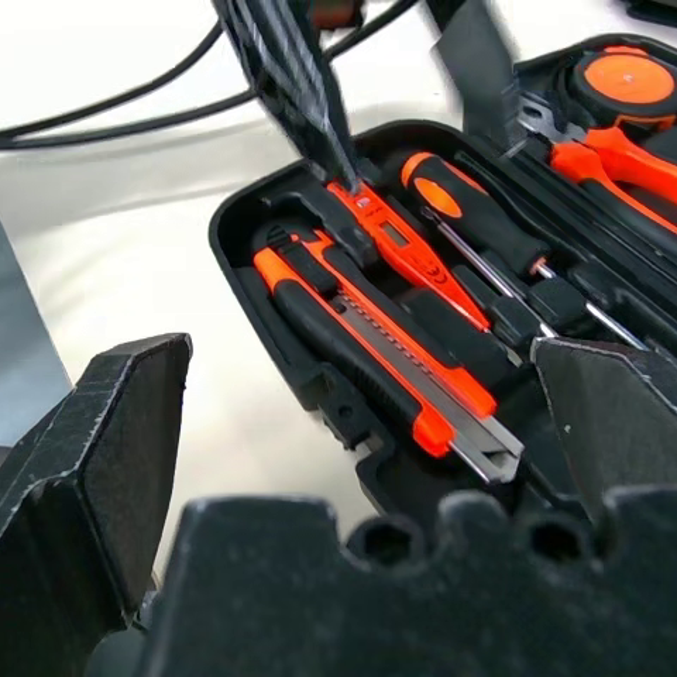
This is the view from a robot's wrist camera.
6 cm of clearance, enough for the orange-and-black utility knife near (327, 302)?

Yes.

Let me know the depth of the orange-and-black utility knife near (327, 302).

22.8 cm.

